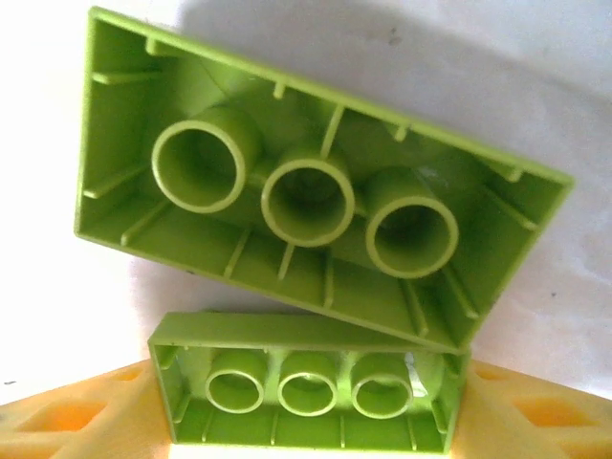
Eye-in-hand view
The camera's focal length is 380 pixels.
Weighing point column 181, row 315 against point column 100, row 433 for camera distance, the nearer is point column 100, row 433.
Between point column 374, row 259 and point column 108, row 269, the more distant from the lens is point column 108, row 269.
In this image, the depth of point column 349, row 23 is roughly 6.2 centimeters.
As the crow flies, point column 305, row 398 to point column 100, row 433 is 4.2 centimeters.
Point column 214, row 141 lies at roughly 6.6 centimeters from the camera.
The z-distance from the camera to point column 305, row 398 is 8.5 centimeters.
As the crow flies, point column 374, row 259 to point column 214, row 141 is 3.5 centimeters.
